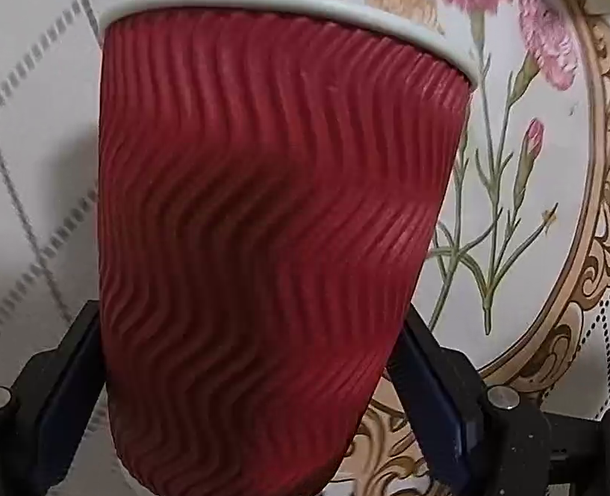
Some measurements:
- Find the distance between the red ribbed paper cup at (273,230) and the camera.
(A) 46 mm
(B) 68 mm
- B
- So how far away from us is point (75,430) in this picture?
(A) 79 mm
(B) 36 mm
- A
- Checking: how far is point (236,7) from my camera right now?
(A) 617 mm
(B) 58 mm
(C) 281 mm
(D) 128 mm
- B
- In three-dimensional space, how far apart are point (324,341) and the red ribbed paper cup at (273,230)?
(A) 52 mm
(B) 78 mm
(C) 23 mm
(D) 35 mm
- C
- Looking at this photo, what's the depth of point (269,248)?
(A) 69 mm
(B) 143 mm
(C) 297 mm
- A
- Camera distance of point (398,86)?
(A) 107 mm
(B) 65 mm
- B
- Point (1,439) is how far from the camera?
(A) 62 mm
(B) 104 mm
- A
